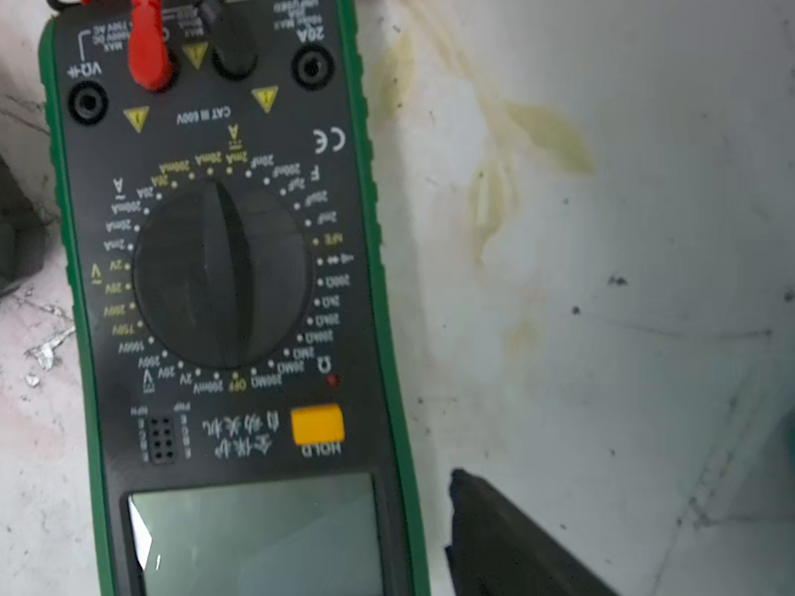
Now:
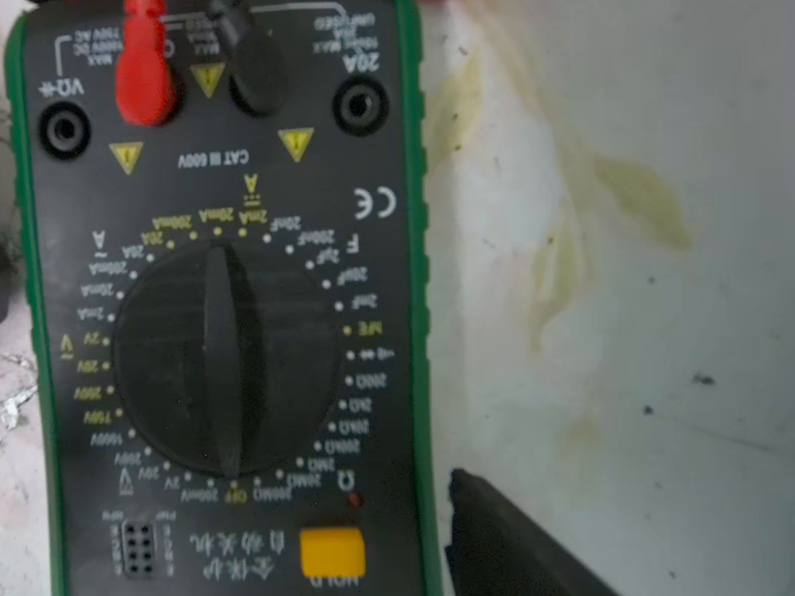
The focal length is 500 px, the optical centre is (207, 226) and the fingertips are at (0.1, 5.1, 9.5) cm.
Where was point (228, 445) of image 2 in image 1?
[229, 342]
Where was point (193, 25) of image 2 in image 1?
[182, 15]
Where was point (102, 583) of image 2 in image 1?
[133, 471]
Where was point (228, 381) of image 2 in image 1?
[225, 290]
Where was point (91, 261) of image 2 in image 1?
[113, 203]
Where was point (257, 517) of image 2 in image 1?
[256, 401]
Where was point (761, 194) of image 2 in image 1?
[644, 124]
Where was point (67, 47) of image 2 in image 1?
[88, 38]
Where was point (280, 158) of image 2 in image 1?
[255, 110]
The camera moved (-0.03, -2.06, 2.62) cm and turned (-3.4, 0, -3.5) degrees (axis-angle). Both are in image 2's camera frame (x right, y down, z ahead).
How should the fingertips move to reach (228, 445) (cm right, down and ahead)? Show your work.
Same point in image 1: (229, 342)
Lens distortion: small
Corrected for the turn = (229, 342) rotated by (3.4, 0, 3.5) degrees = (223, 312)
Parallax in y = 312 - 445 = -133 px
Pixels from centre = 312 - 226 = 86 px
Depth = (focal length * move down - pixels from centre * move ahead) / parallax = (500 * (-2.06) - 86 * 2.62) / (-133) = (-1030 - 225.32) / (-133) = -1255.32 / (-133) = 9.4 cm
Right of the camera ≈ 0.4 cm
Down from the camera ≈ 3.9 cm
Offset = (right, down, depth) - fingertips = (0.4, 3.9, 9.4) - (0.1, 5.1, 9.5) = (0.3, -1.2, -0.1) cm
If I closed now, would that point be between the fingertips? maybe
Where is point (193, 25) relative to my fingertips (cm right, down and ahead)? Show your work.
Same point in image 1: (182, 15)
Lens distortion: small, but non-square pixels can throw off triangulation
Estimated depth ≈ 9.0 cm
Right of the camera ≈ -0.2 cm
Down from the camera ≈ -3.4 cm
Offset = (right, down, depth) - fingertips = (-0.2, -3.4, 9.0) - (0.1, 5.1, 9.5) = (-0.3, -8.5, -0.5) cm
If I closed now, would that point be between the fingertips? no
